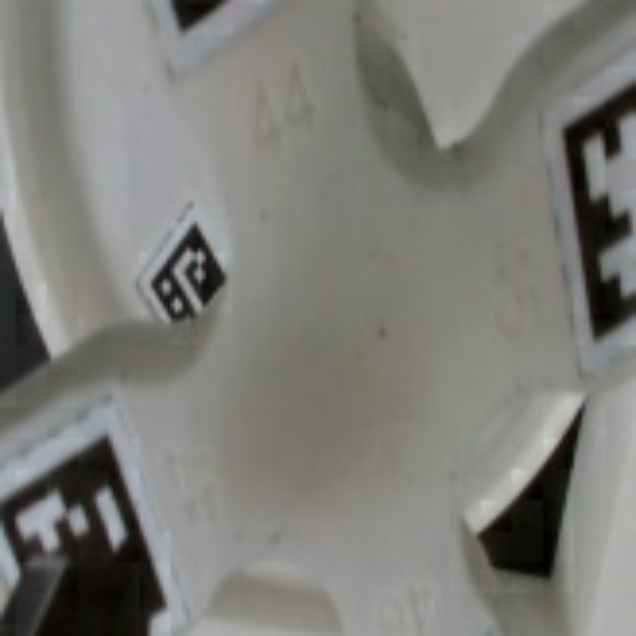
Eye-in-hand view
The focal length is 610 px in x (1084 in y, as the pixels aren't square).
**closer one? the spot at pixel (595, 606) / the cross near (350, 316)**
cross near (350, 316)

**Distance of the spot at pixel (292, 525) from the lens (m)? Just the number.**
0.091

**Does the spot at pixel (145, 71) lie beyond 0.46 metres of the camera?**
Nope.

